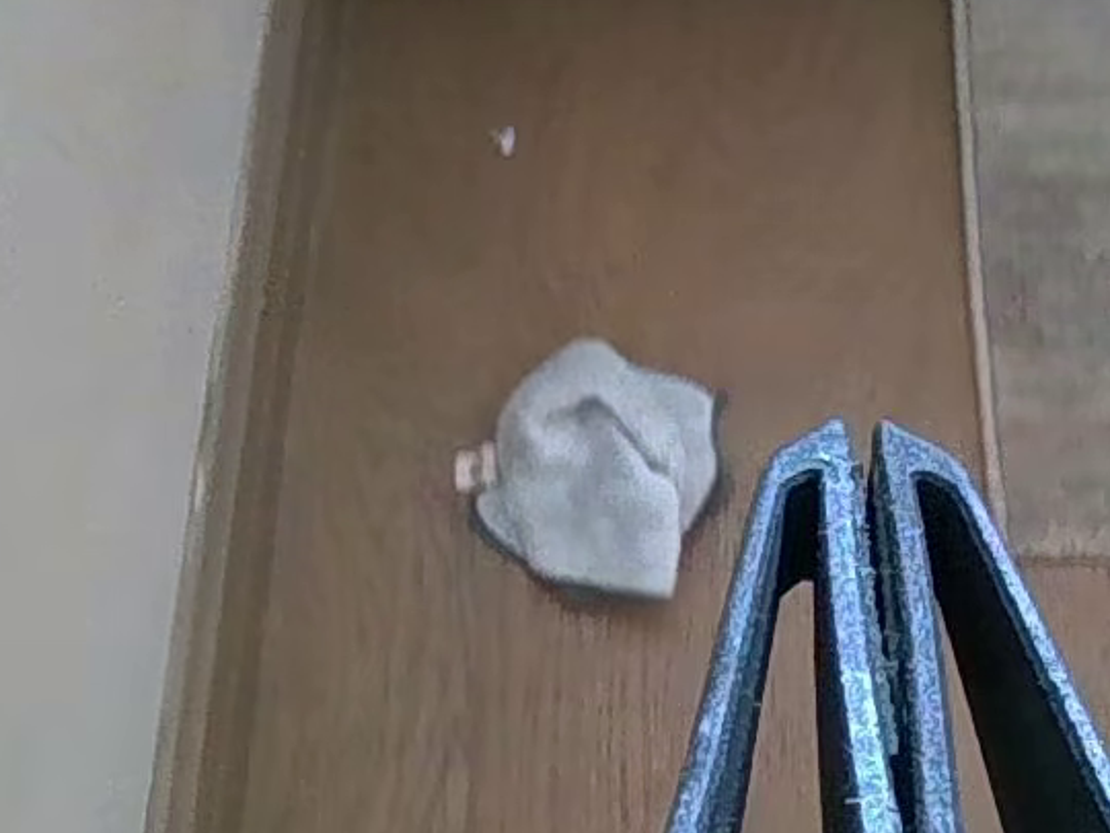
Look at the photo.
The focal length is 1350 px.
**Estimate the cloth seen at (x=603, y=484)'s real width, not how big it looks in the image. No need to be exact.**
12 cm

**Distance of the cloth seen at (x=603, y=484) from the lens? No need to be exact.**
70 cm

